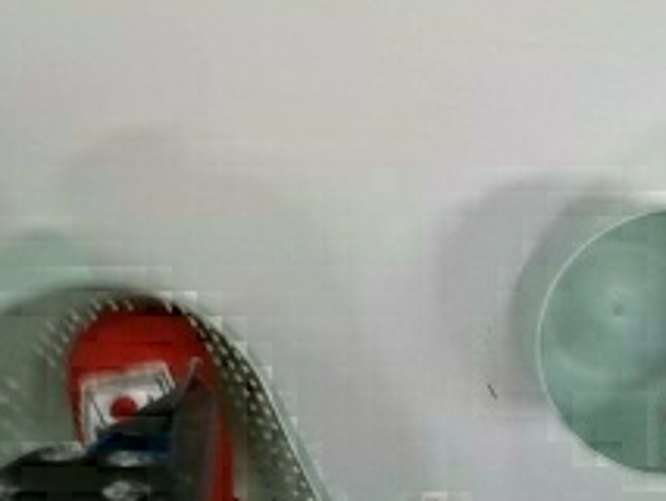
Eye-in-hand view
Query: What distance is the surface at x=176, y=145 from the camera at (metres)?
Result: Roughly 0.454m from the viewpoint.
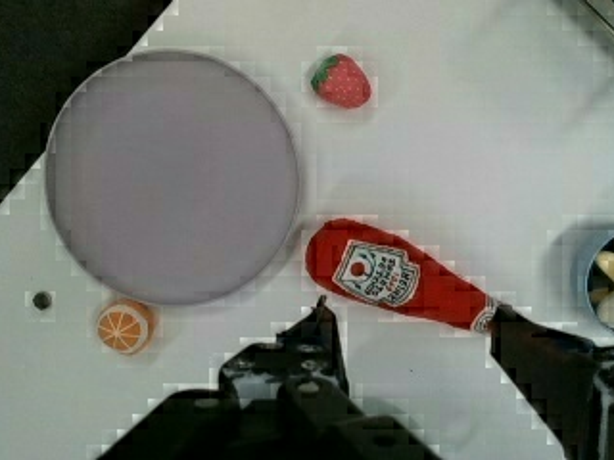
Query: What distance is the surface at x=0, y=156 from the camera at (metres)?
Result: Roughly 1.253m from the viewpoint.
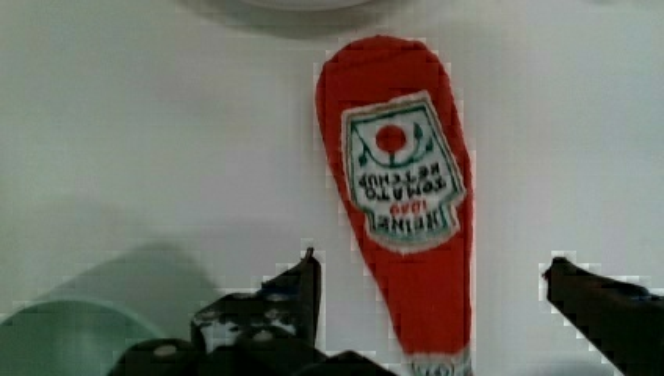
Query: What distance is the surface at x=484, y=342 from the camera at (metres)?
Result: Roughly 0.263m from the viewpoint.
